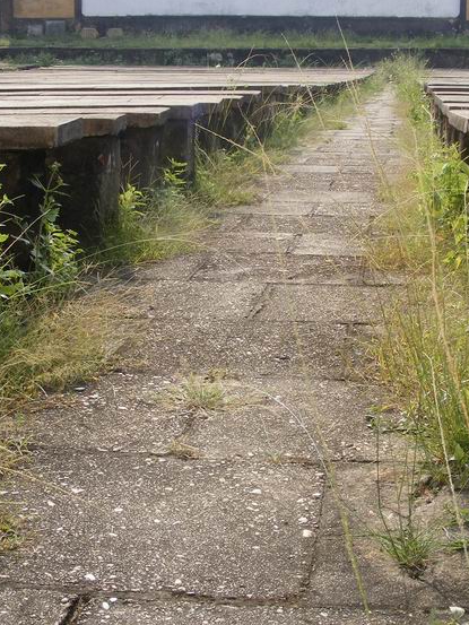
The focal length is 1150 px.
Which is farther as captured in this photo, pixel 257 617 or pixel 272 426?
pixel 272 426

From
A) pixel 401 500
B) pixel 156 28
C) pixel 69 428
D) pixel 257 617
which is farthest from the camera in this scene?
pixel 156 28

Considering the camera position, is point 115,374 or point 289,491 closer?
point 289,491

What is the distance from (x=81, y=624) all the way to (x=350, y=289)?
1.93 metres

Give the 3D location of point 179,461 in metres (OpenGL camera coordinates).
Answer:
(-0.10, -0.26, -2.03)

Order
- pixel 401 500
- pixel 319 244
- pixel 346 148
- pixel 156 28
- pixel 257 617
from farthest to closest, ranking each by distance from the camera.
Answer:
pixel 156 28 → pixel 346 148 → pixel 319 244 → pixel 401 500 → pixel 257 617

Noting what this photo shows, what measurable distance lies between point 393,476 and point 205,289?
1506mm

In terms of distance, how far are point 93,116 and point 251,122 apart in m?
3.39

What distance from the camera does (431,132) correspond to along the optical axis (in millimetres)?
5270

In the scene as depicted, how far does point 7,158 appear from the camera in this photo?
3.24 metres

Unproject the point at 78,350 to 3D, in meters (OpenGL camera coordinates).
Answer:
(-0.34, -0.08, -2.53)

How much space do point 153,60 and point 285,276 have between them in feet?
58.1

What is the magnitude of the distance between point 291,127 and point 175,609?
262 inches

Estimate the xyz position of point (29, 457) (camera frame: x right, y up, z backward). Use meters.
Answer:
(-0.36, -0.25, -2.02)

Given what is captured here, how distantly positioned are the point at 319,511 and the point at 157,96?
3.85 m

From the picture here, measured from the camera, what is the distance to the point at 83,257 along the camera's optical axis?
3520 mm

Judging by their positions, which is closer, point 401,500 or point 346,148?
point 401,500

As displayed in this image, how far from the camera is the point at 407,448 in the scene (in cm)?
191

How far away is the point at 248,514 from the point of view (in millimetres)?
1810

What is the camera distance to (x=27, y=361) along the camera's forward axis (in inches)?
94.5

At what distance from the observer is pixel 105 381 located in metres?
2.47

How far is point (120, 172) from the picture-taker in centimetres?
398

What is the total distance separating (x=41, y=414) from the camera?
2.25 metres
